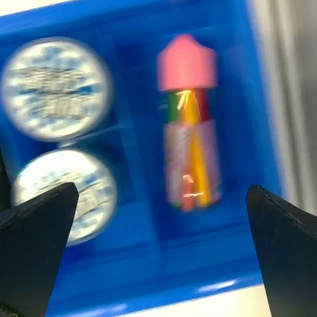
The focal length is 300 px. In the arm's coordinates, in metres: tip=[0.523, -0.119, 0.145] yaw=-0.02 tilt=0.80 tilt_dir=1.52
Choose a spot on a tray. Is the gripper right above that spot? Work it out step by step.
Tray: at (173, 264)
Going straight down, the gripper lands at: (161, 164)
Error right in the image ~ 0.009 m
Error up in the image ~ -0.073 m
Image right, in the arm's axes = (cos(yaw), sin(yaw)) = (cos(-0.02), sin(-0.02)) = (1.000, -0.020)
Image up, in the arm's axes = (-sin(yaw), cos(yaw)) = (0.020, 1.000)
Move = error right * image right + error up * image up = 0.009 * (1.000, -0.020) + (-0.073) * (0.020, 1.000) = (0.008, -0.073) m
Target = tip + move = (0.523, -0.119) + (0.008, -0.073) = (0.531, -0.192) m
Distance to move = sqrt(0.008**2 + (-0.073)**2) = 0.073 m
Lined up (within 0.02 m)? 0.073 >= 0.02, so no
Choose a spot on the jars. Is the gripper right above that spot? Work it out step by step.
Jars: at (55, 88)
Going straight down, the gripper lands at: (161, 164)
Error right in the image ~ -0.065 m
Error up in the image ~ 0.056 m
Image right, in the arm's axes = (cos(yaw), sin(yaw)) = (cos(-0.02), sin(-0.02)) = (1.000, -0.020)
Image up, in the arm's axes = (-sin(yaw), cos(yaw)) = (0.020, 1.000)
Move = error right * image right + error up * image up = -0.065 * (1.000, -0.020) + 0.056 * (0.020, 1.000) = (-0.064, 0.057) m
Target = tip + move = (0.523, -0.119) + (-0.064, 0.057) = (0.459, -0.062) m
Distance to move = sqrt((-0.064)**2 + 0.057**2) = 0.086 m
Lined up (within 0.02 m)? 0.086 >= 0.02, so no
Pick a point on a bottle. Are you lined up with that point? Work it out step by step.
Bottle: at (186, 125)
Going straight down, the gripper lands at: (161, 164)
Error right in the image ~ 0.019 m
Error up in the image ~ 0.033 m
Image right, in the arm's axes = (cos(yaw), sin(yaw)) = (cos(-0.02), sin(-0.02)) = (1.000, -0.020)
Image up, in the arm's axes = (-sin(yaw), cos(yaw)) = (0.020, 1.000)
Move = error right * image right + error up * image up = 0.019 * (1.000, -0.020) + 0.033 * (0.020, 1.000) = (0.020, 0.033) m
Target = tip + move = (0.523, -0.119) + (0.020, 0.033) = (0.543, -0.086) m
Distance to move = sqrt(0.020**2 + 0.033**2) = 0.039 m
Lined up (within 0.02 m)? 0.039 >= 0.02, so no
